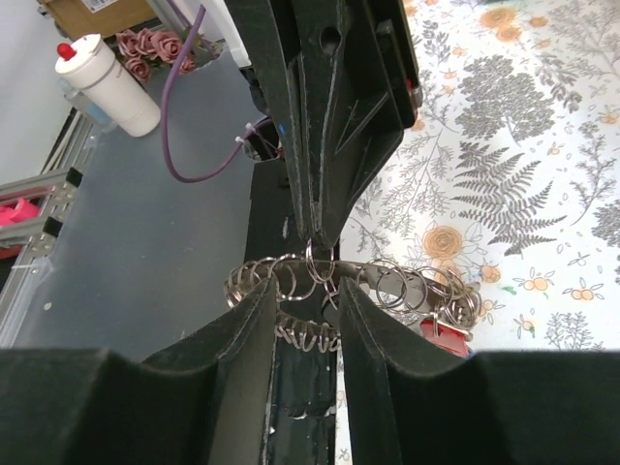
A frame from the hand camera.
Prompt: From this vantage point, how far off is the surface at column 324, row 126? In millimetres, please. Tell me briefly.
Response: I'd estimate 149 mm.

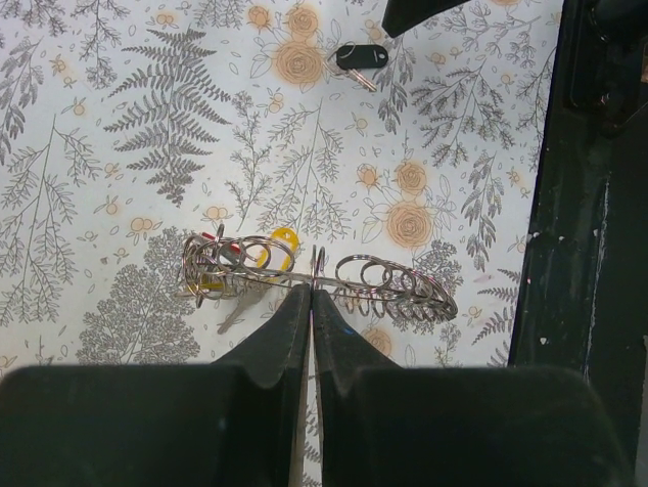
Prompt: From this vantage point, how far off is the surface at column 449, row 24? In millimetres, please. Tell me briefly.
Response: I'd estimate 380 mm.

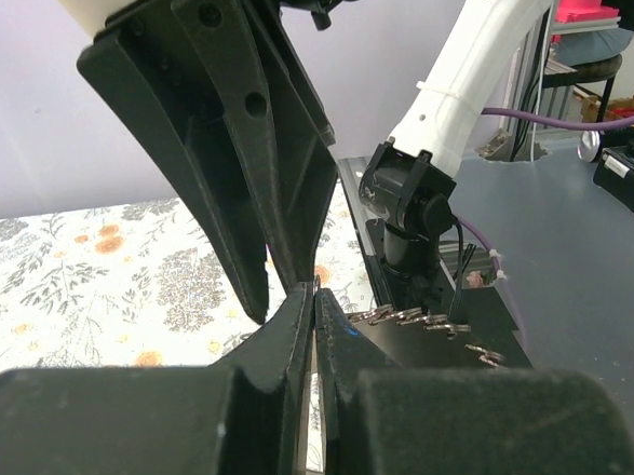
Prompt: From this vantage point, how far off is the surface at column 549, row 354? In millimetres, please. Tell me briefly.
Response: I'd estimate 393 mm.

